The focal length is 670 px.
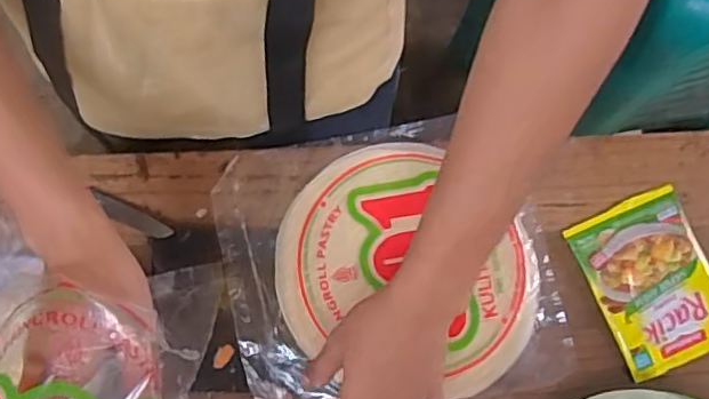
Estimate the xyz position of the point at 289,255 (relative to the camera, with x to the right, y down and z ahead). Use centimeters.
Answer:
(-5.8, 4.9, 58.1)

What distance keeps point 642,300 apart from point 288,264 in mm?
315

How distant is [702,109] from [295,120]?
2.262 feet

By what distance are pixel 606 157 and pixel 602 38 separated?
11.67 inches

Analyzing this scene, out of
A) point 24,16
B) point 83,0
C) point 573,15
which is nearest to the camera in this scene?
point 573,15

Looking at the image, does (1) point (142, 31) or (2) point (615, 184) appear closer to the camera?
(1) point (142, 31)

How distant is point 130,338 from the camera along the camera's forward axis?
1.250 ft

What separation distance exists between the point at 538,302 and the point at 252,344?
25.4 centimetres

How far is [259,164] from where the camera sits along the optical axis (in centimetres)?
61.2

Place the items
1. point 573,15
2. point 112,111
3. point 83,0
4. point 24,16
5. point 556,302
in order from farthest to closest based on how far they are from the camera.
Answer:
point 556,302
point 112,111
point 24,16
point 83,0
point 573,15

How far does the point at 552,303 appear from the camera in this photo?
23.58 inches

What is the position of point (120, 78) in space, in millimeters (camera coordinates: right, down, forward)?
(-170, -87, 478)

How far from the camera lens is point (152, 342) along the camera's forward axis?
1.282 feet

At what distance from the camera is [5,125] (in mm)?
371

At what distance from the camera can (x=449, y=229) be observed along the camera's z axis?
1.398 ft

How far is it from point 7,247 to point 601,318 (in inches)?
19.15

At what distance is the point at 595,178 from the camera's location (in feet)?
2.086

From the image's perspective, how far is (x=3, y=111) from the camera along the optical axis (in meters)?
0.370

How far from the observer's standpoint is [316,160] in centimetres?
61.0

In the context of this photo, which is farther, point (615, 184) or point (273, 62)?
point (615, 184)

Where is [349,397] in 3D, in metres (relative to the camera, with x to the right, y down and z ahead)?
(-0.004, 0.142, 0.474)

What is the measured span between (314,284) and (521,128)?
0.824ft
